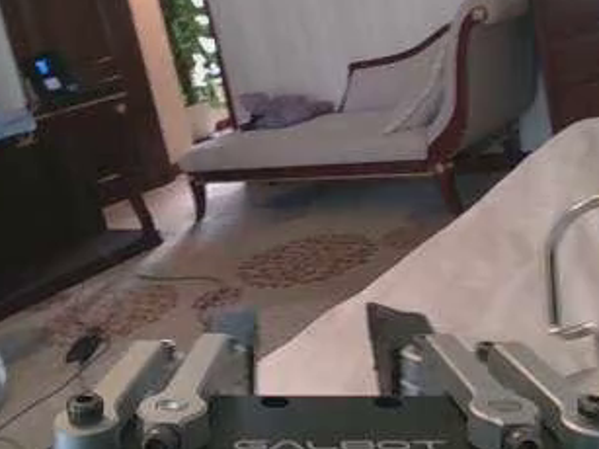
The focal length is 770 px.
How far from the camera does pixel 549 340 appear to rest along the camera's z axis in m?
0.754

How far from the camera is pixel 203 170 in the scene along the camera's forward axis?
3.988m

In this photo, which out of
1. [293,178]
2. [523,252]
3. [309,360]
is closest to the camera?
[309,360]

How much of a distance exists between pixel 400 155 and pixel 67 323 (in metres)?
1.500

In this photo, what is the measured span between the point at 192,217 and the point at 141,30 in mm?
1699

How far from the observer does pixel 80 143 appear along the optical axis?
11.771 feet

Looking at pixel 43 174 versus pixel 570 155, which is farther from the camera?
pixel 43 174

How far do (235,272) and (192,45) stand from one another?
2642mm

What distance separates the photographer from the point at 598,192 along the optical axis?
1.160 m

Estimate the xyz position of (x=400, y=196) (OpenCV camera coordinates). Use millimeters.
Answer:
(485, -141, 3698)

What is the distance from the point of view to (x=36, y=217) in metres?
3.496

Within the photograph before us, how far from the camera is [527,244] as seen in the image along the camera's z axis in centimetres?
101.5

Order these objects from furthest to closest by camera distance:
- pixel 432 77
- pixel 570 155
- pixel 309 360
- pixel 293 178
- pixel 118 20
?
pixel 118 20 > pixel 293 178 > pixel 432 77 > pixel 570 155 > pixel 309 360

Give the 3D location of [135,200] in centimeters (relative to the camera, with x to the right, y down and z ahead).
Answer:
(-83.2, -12.7, 387.0)

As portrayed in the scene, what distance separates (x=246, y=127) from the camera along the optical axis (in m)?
4.246

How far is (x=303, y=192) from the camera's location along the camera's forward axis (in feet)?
13.756

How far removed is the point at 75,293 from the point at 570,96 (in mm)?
2200

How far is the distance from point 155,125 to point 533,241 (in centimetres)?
454.3

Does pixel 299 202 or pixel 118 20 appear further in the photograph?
pixel 118 20

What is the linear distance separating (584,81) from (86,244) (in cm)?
235.1

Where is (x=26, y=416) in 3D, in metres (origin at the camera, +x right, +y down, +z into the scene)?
(-0.810, 0.567, 2.295)

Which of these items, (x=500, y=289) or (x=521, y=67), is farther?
(x=521, y=67)

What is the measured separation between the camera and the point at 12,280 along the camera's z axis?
10.993ft
